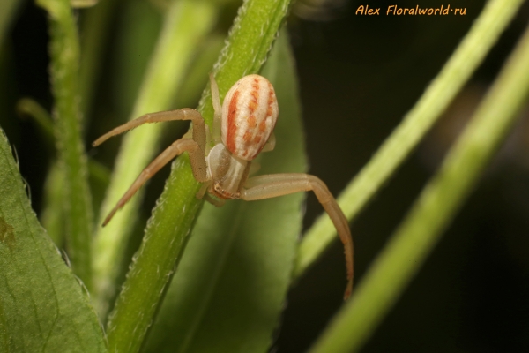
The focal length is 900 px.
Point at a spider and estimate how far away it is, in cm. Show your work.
Location: (235, 153)
Edges: (144, 115), (346, 219)
Size in the image = √((346 − 144)² + (219 − 115)²) = 227 px
Actual size ≈ 1.3 cm
Depth = focal length × actual size / size in the image = 900 × 1.3 / 227 = 5.2 cm
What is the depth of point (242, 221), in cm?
5.3
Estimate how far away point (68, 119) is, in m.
0.053
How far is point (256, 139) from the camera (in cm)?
5.0
